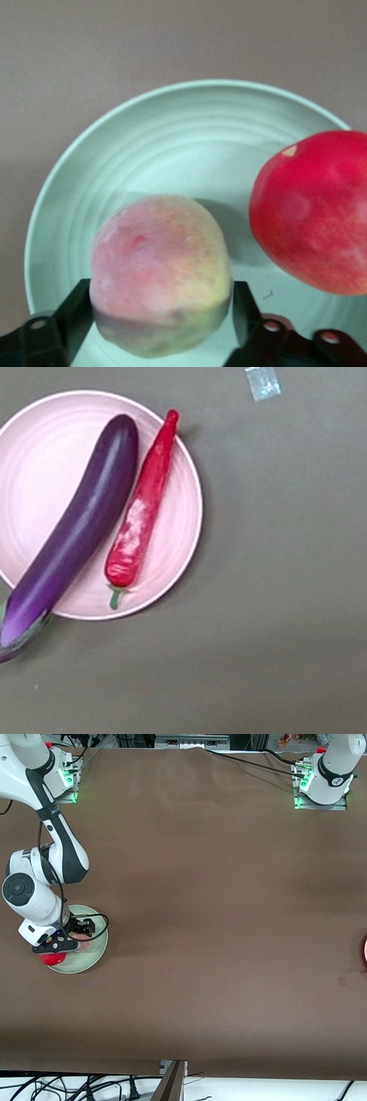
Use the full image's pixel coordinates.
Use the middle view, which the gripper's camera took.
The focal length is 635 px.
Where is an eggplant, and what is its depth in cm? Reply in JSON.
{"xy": [69, 540], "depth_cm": 52.6}
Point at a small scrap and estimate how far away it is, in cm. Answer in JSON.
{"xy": [261, 381], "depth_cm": 55.6}
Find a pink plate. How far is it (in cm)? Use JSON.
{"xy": [18, 475], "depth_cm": 55.9}
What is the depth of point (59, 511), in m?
0.56
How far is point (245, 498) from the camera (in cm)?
56.6
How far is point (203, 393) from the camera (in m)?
0.56
